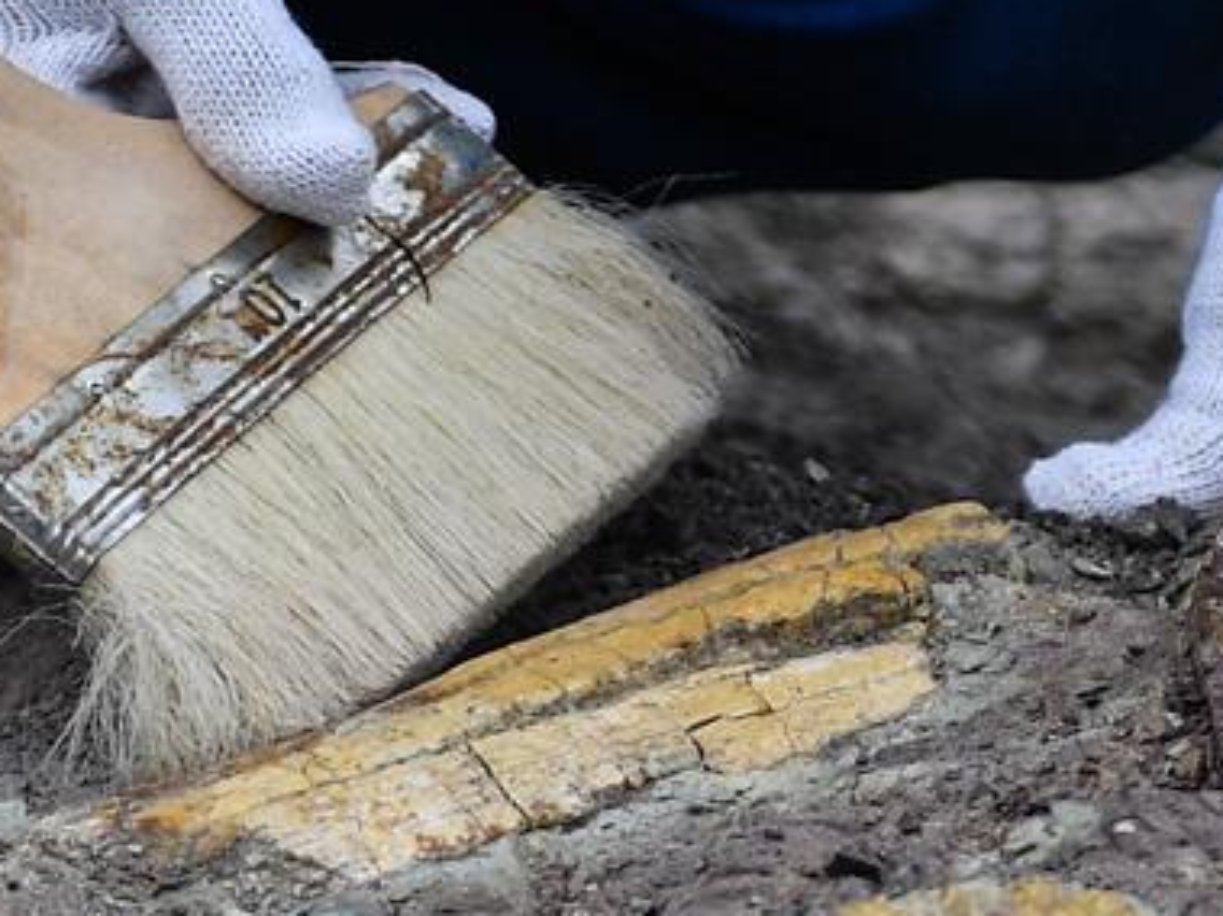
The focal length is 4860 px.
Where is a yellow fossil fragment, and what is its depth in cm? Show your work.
Pixel: (598, 711)
Edges: (140, 833), (1005, 537)
Size in the image = √((1005 − 140)² + (833 − 537)²) = 914 px
Physical size ≈ 20.0 cm
Distance = focal length × physical size / size in the image = 4860 × 20.0 / 914 = 106.3 cm
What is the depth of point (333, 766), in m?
1.05
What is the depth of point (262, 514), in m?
1.05
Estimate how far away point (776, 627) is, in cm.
110.1
